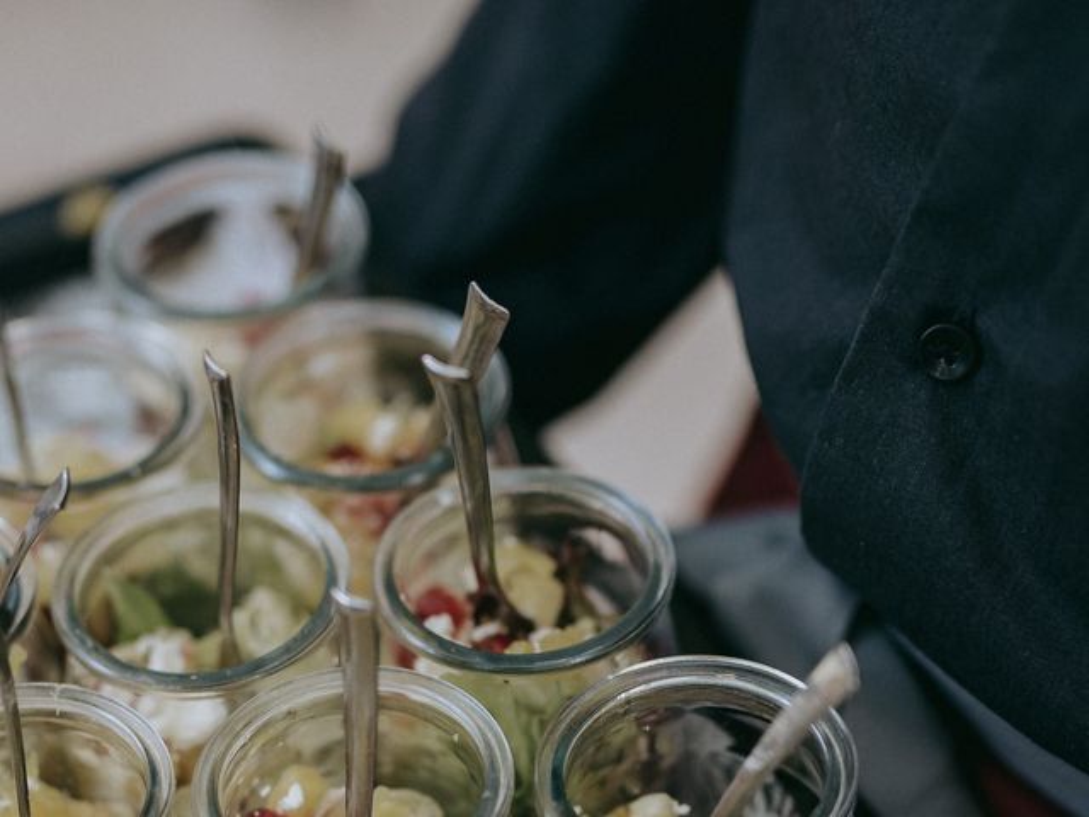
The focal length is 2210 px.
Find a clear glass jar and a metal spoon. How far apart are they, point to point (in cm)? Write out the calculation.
Clear glass jar: pixel (186, 608), depth ≈ 62.2 cm
Metal spoon: pixel (225, 496), depth ≈ 58.0 cm
Difference across the image ≈ 3.7 cm
Depth difference = 62.2 − 58.0 = 4.2 cm
Total distance = √(difference across the image² + depth difference²) = √(3.7² + 4.2²) = 5.6 cm
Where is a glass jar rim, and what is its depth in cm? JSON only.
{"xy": [528, 484], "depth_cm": 61.2}
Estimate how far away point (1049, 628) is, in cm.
56.0
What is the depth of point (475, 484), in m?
0.57
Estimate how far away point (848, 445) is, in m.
0.58
